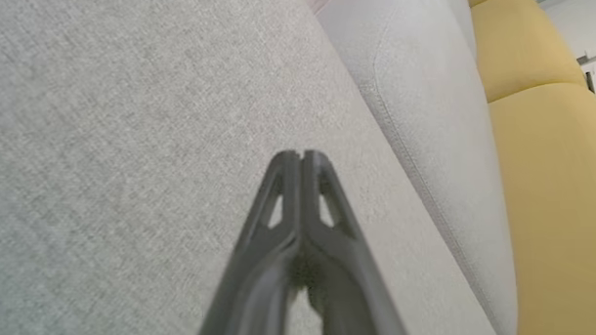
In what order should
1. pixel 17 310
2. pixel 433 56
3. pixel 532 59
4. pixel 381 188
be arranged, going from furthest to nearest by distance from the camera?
pixel 532 59 > pixel 433 56 > pixel 381 188 > pixel 17 310

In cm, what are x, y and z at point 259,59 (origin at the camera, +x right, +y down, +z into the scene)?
(-2.1, -5.8, 25.2)

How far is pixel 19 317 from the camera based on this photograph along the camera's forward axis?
119mm

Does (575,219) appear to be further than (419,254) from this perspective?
Yes

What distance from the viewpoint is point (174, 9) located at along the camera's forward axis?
205 mm

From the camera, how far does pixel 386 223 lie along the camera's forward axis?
325 mm

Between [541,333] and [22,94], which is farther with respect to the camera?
[541,333]

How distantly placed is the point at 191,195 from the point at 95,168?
39mm

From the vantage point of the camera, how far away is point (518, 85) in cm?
167.0

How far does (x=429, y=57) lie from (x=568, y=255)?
1.666 ft

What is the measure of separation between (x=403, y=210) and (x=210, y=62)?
0.714 feet

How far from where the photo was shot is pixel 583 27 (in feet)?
8.026

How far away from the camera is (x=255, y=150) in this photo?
220 millimetres

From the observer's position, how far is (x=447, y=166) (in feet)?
2.251

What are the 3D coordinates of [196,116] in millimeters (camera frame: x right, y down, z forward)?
(-41, -21, 194)

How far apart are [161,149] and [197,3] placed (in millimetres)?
87

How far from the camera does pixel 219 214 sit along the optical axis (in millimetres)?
187

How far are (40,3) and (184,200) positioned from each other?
0.266 ft

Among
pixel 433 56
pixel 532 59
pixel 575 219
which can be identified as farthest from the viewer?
pixel 532 59

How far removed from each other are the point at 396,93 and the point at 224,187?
1.571ft

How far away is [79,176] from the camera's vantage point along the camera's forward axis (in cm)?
14.3

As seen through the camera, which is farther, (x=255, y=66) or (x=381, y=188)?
(x=381, y=188)

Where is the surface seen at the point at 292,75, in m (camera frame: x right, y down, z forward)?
(-0.003, -0.055, 0.283)
